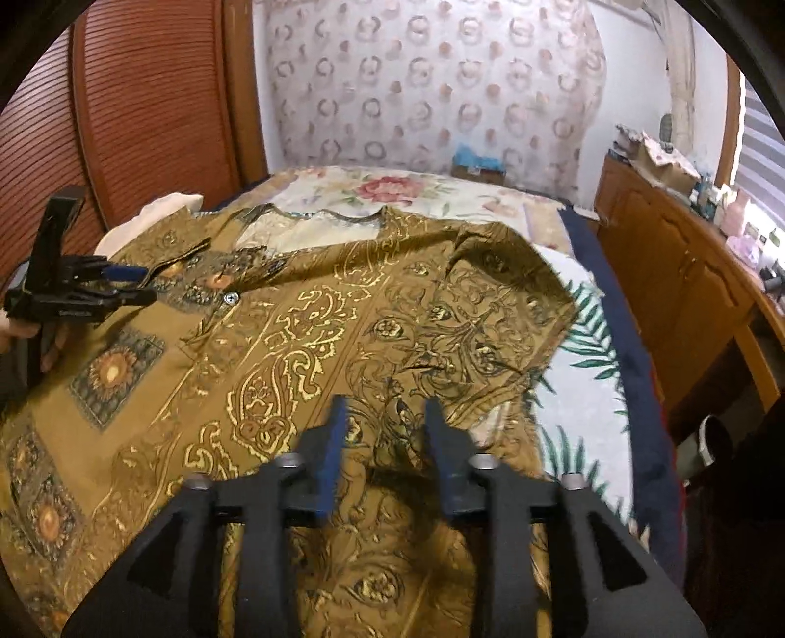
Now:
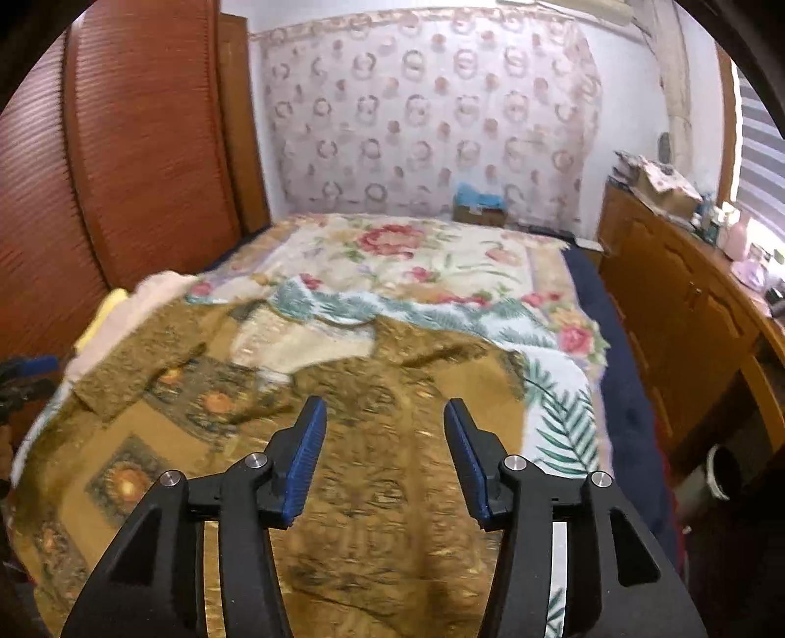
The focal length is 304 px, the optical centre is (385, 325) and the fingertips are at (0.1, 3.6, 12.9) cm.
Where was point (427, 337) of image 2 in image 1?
[432, 224]
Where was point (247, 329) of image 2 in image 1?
[252, 228]
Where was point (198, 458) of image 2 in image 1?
[192, 328]
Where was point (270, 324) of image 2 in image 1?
[275, 222]
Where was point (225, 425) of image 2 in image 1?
[226, 295]
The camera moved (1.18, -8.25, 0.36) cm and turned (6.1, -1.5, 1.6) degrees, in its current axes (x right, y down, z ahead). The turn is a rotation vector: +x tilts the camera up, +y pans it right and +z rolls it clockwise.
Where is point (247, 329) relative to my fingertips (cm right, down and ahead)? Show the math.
Match in image 1: (252, 228)
Lens distortion: too large to triangulate
Depth ≈ 33.5 cm
Right of the camera ≈ -16.4 cm
Down from the camera ≈ 0.4 cm
From the fingertips = (right, down, depth) - fingertips = (-16.4, 0.4, 33.5) - (0.1, 3.6, 12.9) = (-16.5, -3.2, 20.6) cm
If I closed now, would that point be between the fingertips? no
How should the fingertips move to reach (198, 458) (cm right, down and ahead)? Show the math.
Match in image 1: (192, 328)
Lens distortion: too large to triangulate
Depth ≈ 19.8 cm
Right of the camera ≈ -15.4 cm
Down from the camera ≈ 11.0 cm
From the fingertips = (right, down, depth) - fingertips = (-15.4, 11.0, 19.8) - (0.1, 3.6, 12.9) = (-15.5, 7.4, 6.9) cm
If I closed now, would that point be between the fingertips? no
